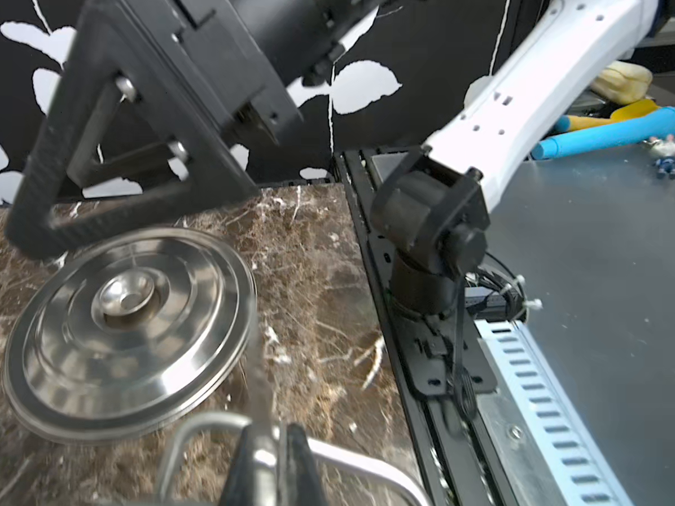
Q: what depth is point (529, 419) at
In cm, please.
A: 34.4
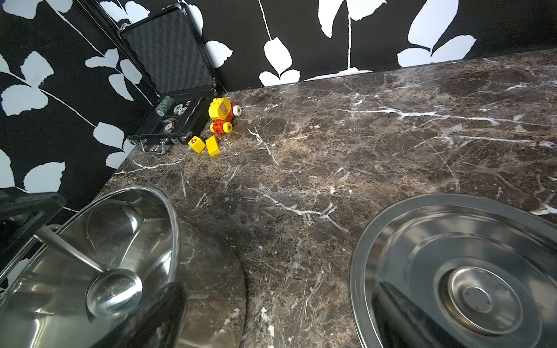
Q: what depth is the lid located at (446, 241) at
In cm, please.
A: 25.1
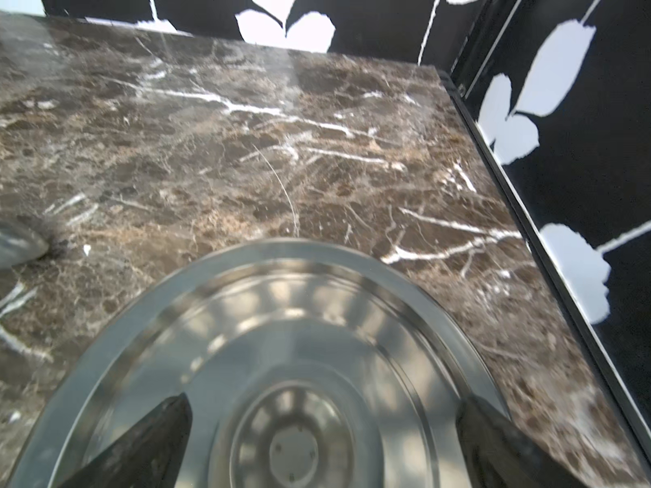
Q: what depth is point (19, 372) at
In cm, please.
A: 14.3
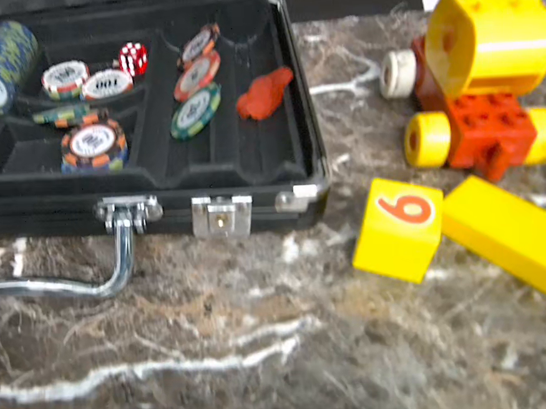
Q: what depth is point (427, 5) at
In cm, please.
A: 41.2
